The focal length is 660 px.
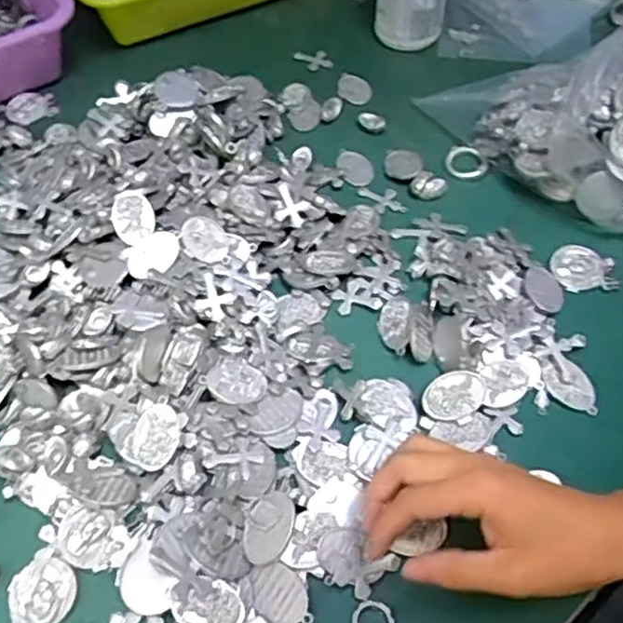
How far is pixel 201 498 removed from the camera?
0.416m

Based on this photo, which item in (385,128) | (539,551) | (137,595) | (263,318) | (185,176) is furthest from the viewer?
(385,128)

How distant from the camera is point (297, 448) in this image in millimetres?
434

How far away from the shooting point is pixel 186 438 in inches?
16.71

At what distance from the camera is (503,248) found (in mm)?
525

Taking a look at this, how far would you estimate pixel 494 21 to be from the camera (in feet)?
2.263

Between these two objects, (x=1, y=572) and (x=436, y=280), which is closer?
(x=1, y=572)

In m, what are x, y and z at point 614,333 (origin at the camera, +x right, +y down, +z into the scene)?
(0.217, 0.015, 0.485)

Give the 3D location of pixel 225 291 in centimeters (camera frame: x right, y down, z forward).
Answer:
(-6.3, -1.5, 47.7)

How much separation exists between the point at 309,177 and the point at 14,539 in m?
0.358

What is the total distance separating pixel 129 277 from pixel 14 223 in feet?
0.412

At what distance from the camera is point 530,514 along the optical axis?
331mm

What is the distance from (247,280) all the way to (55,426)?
0.543ft

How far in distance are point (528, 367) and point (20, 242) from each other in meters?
0.395

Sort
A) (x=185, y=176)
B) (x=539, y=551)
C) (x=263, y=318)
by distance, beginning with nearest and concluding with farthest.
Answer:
(x=539, y=551), (x=263, y=318), (x=185, y=176)

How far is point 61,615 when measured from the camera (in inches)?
15.13

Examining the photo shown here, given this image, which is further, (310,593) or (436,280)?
(436,280)

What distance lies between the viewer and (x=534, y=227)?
542 mm

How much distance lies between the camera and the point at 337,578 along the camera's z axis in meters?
0.391

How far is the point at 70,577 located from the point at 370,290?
28.1 cm

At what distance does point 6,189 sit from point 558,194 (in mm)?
467

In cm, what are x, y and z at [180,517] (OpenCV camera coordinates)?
(-8.0, 12.4, 40.1)

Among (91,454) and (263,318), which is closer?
(91,454)
